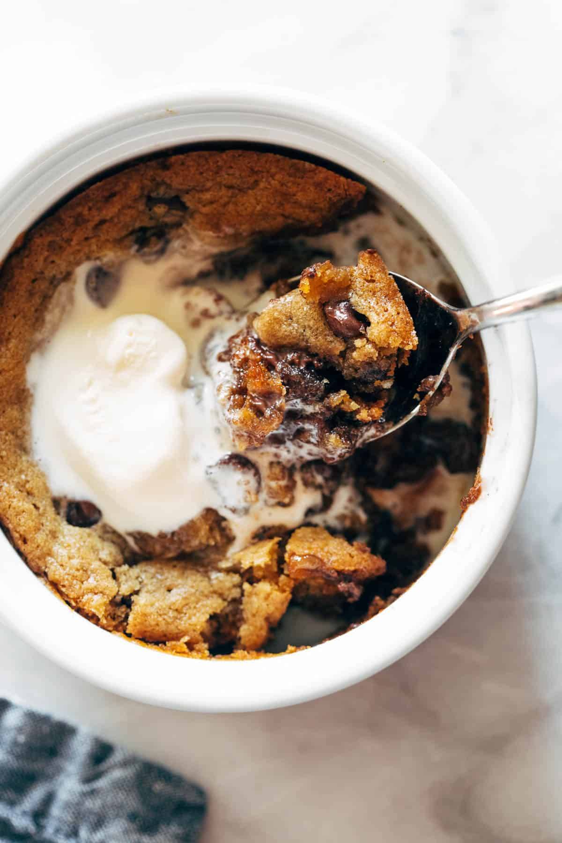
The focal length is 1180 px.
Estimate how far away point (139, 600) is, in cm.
21.3
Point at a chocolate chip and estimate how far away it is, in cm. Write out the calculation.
Pixel: (235, 482)
Edges: (224, 456), (247, 510)
Size in the image = √((247 − 224)² + (510 − 456)²) = 59 px
Actual size ≈ 1.1 cm
Depth = focal length × actual size ÷ size in the image = 1180 × 1.1 ÷ 59 = 22.0 cm
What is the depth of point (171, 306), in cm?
22.7
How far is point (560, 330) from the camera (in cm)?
23.3
